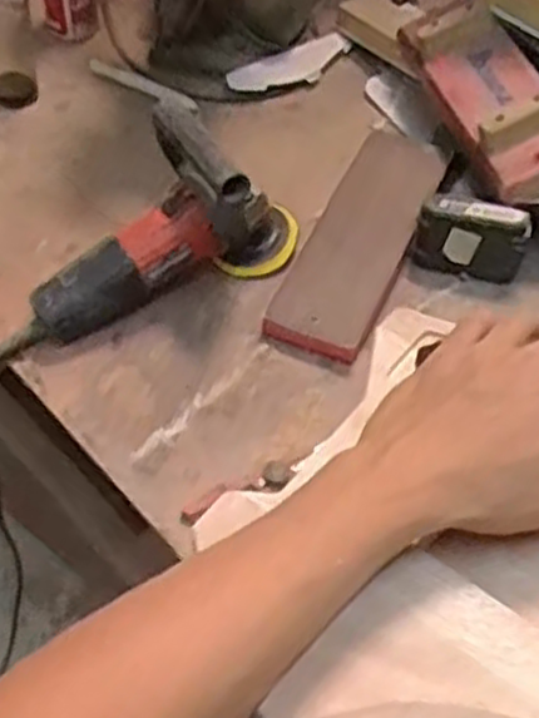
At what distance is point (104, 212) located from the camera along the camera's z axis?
103.5 centimetres

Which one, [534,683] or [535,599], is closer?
[534,683]

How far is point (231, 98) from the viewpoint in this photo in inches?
42.51

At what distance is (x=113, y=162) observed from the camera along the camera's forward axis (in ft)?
3.515

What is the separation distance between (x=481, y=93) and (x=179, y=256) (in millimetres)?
351

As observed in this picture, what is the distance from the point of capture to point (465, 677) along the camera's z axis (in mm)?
378

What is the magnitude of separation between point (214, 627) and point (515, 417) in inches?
6.52

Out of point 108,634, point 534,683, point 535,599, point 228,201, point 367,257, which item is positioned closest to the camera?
point 108,634

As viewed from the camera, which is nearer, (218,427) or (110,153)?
(218,427)

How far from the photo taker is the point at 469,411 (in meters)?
0.407

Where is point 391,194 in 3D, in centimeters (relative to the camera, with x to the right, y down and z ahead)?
(12.3, -16.5, 92.7)

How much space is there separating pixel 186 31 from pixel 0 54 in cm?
21.6

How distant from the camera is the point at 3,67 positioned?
3.516 ft

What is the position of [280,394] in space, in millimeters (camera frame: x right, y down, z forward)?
(10, 33, 838)

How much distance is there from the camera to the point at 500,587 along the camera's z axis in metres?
0.424

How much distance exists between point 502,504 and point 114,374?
518mm

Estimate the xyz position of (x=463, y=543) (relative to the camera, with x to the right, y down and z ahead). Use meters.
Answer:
(0.095, 0.090, 0.440)

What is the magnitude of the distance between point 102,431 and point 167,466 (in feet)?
0.217

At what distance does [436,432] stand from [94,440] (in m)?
0.456

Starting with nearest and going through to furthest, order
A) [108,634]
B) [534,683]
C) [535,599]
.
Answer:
[108,634] → [534,683] → [535,599]

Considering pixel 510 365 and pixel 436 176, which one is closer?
pixel 510 365

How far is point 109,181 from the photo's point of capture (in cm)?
105.8

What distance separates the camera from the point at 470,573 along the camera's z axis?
1.407 ft
